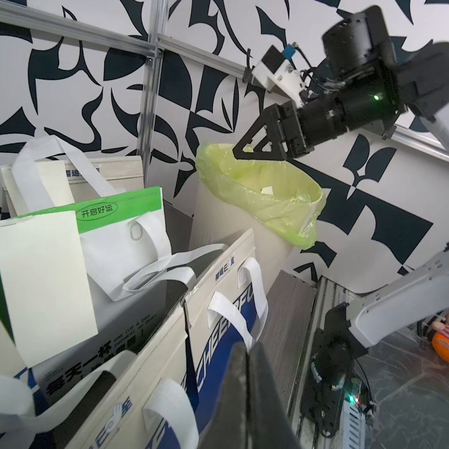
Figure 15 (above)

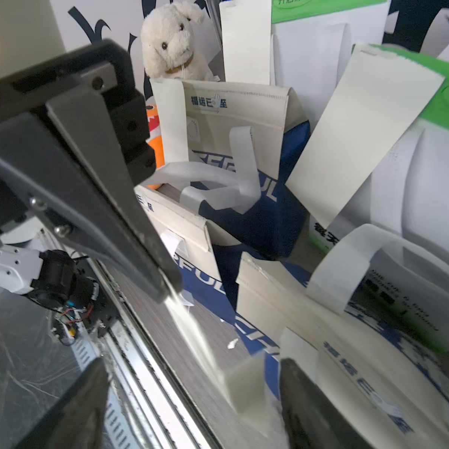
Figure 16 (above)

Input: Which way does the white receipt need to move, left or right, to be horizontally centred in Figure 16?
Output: left
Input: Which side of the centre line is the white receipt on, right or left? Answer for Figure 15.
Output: left
